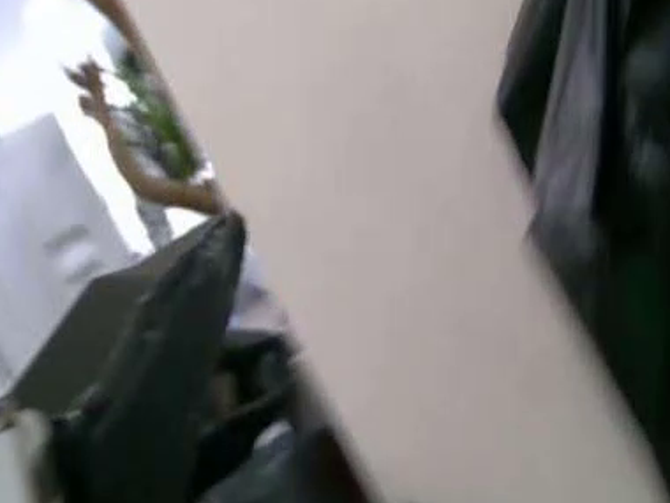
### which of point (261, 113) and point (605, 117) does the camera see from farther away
point (261, 113)

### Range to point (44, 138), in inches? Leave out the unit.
48

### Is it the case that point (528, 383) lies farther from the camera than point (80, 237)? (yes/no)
No

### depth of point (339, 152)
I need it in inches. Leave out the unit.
21

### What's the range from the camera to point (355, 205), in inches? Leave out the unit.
22

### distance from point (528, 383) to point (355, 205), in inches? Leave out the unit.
8

